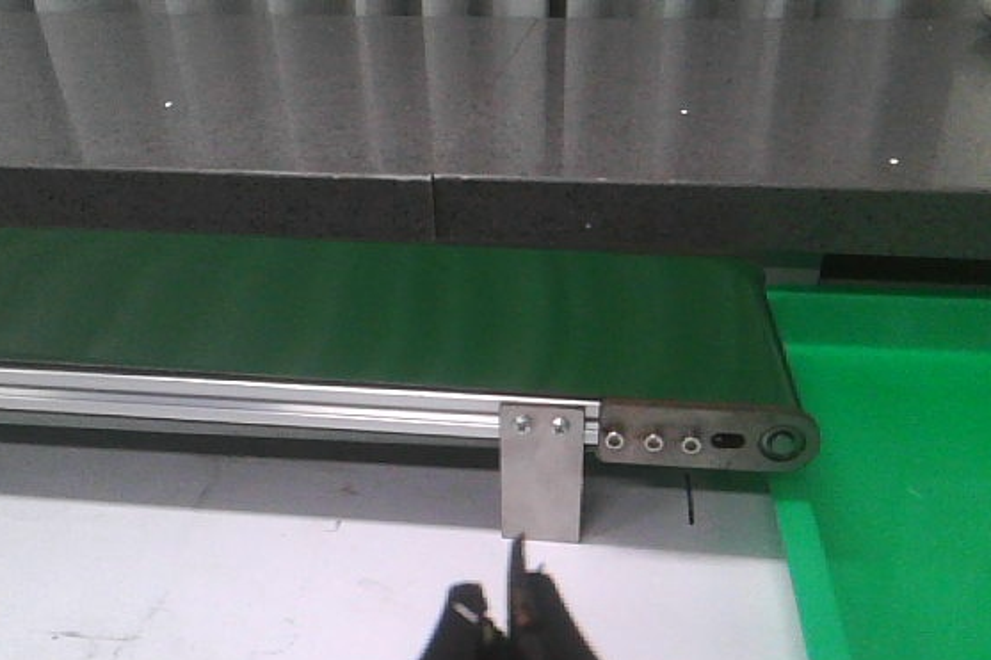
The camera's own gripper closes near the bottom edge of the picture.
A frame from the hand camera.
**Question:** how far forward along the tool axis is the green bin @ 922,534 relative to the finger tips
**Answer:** 0.235 metres

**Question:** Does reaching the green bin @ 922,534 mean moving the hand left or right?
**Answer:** right

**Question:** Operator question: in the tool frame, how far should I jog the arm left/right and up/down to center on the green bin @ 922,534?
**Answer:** right by 0.180 metres; down by 0.112 metres

